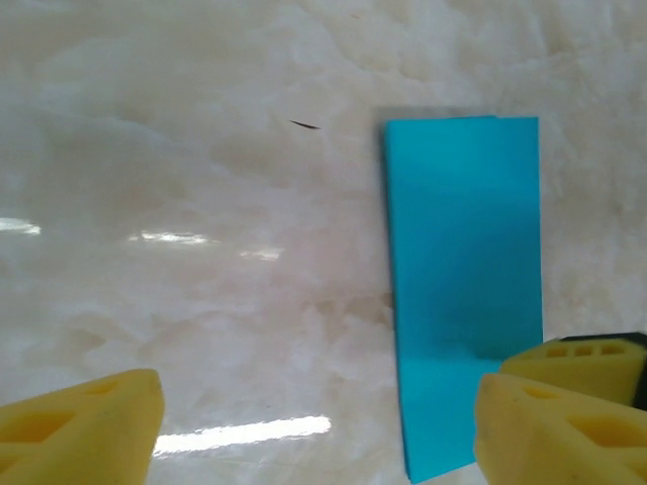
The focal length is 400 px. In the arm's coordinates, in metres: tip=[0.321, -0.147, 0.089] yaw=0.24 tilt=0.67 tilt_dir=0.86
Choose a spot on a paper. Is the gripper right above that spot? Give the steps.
Paper: at (465, 263)
Spot straight below the gripper: (215, 317)
Offset right in the image ≈ 0.141 m
Offset up in the image ≈ 0.014 m
Image right, in the arm's axes = (cos(yaw), sin(yaw)) = (cos(0.24), sin(0.24)) = (0.971, 0.238)
Image up, in the arm's axes = (-sin(yaw), cos(yaw)) = (-0.238, 0.971)
Move = offset right * image right + offset up * image up = 0.141 * (0.971, 0.238) + 0.014 * (-0.238, 0.971) = (0.134, 0.047) m
Goal = tip + move = (0.321, -0.147) + (0.134, 0.047) = (0.455, -0.100) m
Length of the move = sqrt(0.134^2 + 0.047^2) = 0.142 m
Lined up (within 0.02 m)? 0.142 >= 0.02, so no
